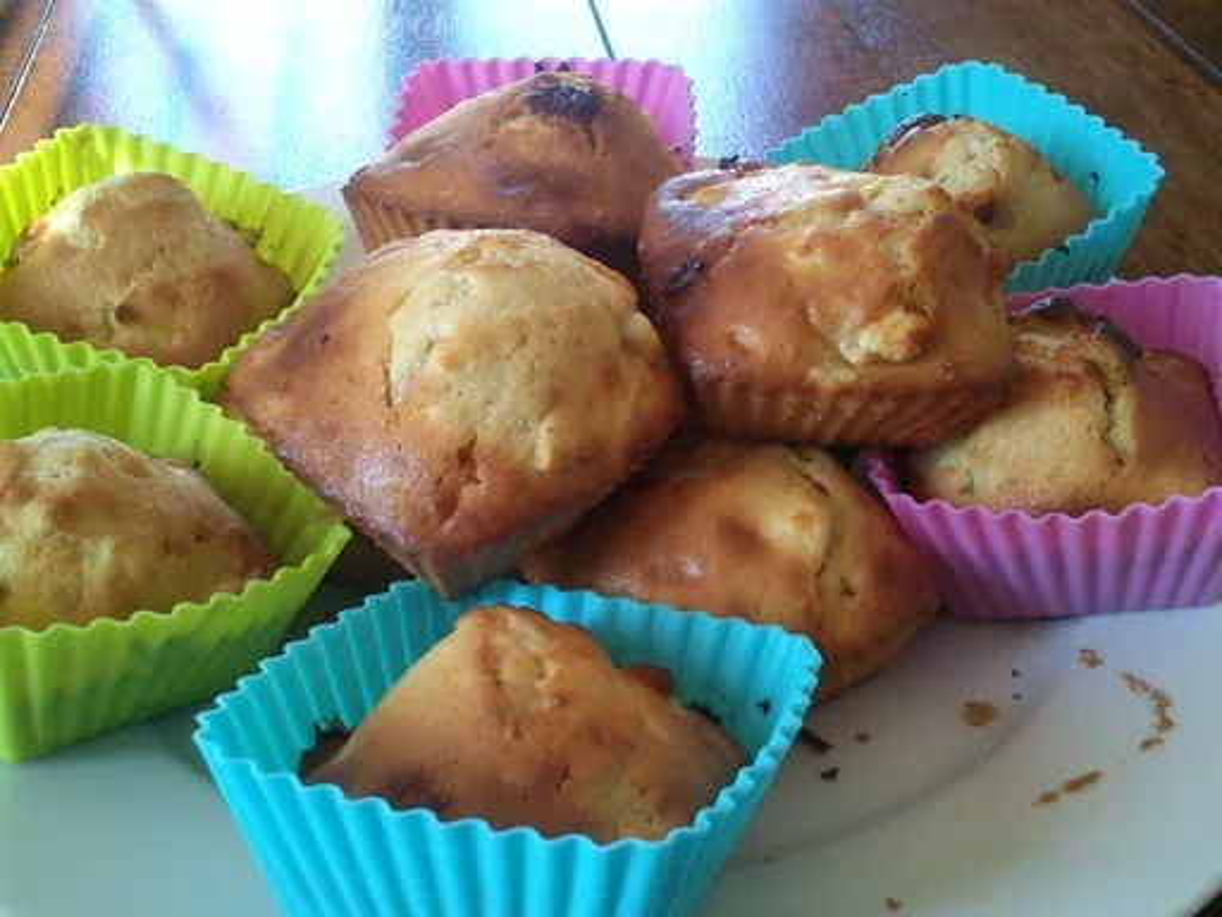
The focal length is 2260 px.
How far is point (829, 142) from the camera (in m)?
0.51
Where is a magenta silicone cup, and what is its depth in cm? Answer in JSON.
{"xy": [497, 72], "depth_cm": 51.9}
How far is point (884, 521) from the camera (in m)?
0.39
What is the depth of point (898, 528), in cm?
38.8
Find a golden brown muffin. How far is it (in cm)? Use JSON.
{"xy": [464, 397], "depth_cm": 36.4}
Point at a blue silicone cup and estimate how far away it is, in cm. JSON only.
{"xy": [1039, 127], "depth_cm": 49.6}
